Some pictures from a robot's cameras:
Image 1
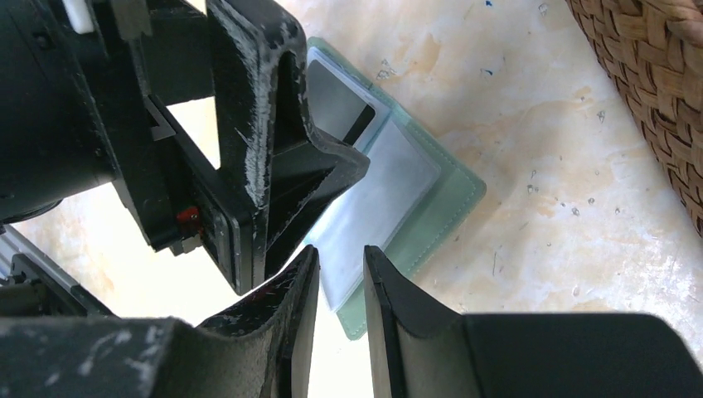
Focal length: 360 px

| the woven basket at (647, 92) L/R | right |
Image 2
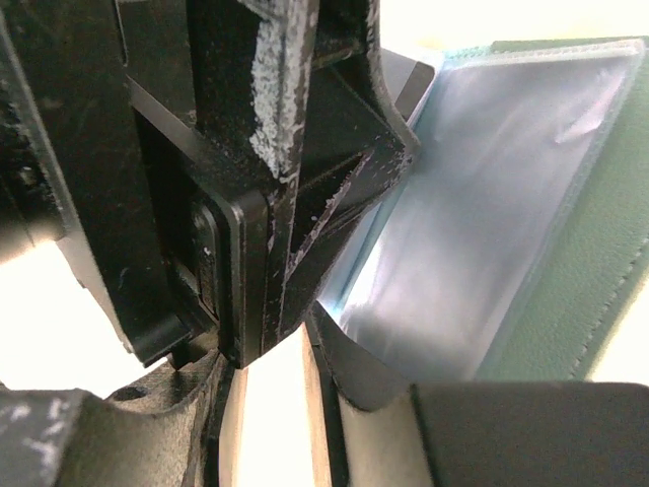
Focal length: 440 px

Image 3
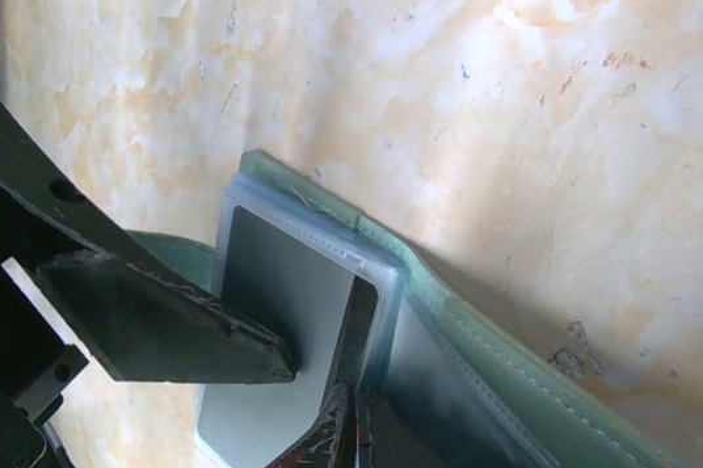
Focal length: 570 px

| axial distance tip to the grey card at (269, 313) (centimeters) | 3 |
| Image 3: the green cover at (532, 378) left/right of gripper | right |
